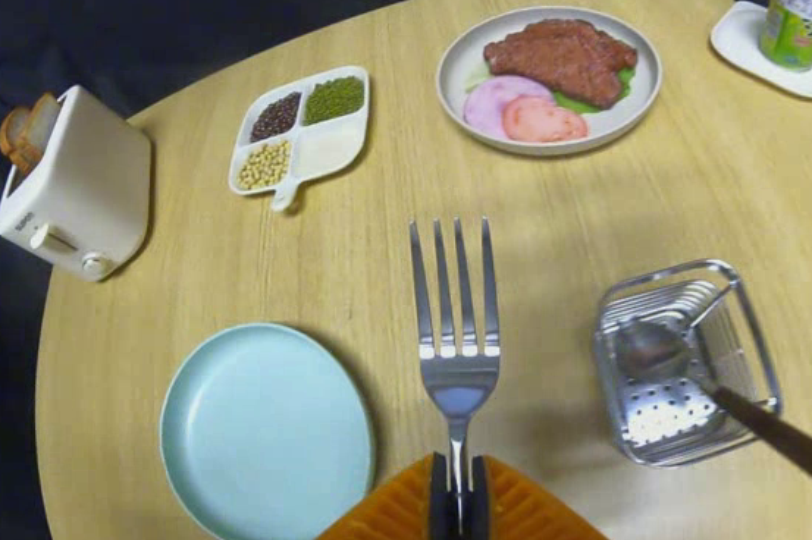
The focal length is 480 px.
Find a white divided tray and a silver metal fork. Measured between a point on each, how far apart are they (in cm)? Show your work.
White divided tray: at (326, 146), depth ≈ 43.3 cm
Silver metal fork: at (457, 366), depth ≈ 14.1 cm
Difference in the image plane ≈ 20.8 cm
Depth difference = 43.3 - 14.1 = 29.2 cm
Straight-line distance = sqrt(difference in the image plane^2 + depth difference^2) = sqrt(20.8^2 + 29.2^2) = 35.9 cm
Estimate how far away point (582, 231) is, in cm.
33.8
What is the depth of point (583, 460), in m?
0.278
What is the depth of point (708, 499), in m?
0.244
